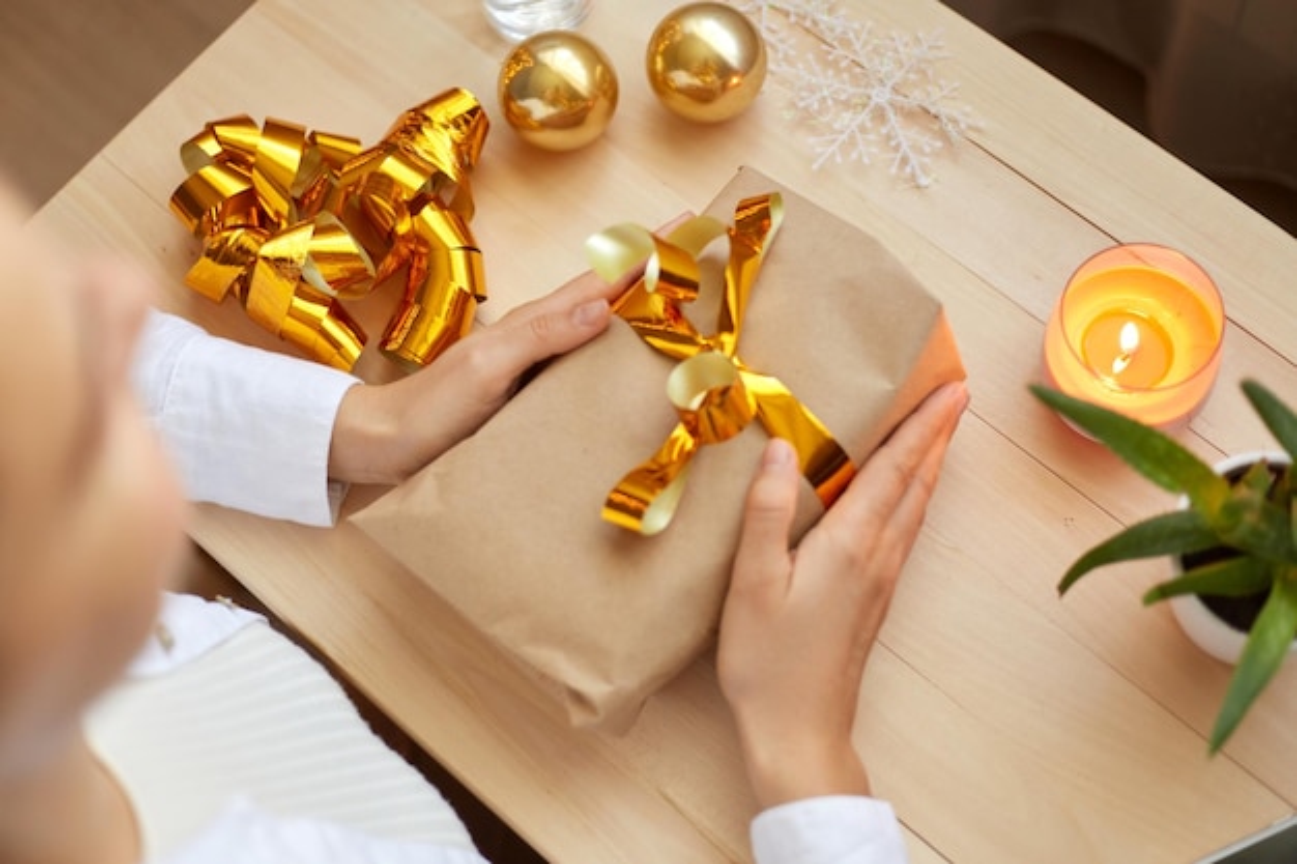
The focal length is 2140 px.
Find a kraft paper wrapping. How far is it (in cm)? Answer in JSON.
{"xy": [614, 423], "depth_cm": 92.6}
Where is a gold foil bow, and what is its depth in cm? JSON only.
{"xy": [707, 359], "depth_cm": 90.0}
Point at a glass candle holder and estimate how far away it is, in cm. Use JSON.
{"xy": [1138, 334], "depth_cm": 97.7}
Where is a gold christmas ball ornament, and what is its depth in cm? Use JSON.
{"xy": [558, 90], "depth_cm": 100.6}
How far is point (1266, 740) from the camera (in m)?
0.926
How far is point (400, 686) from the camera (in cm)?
96.5
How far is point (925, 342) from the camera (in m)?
0.924
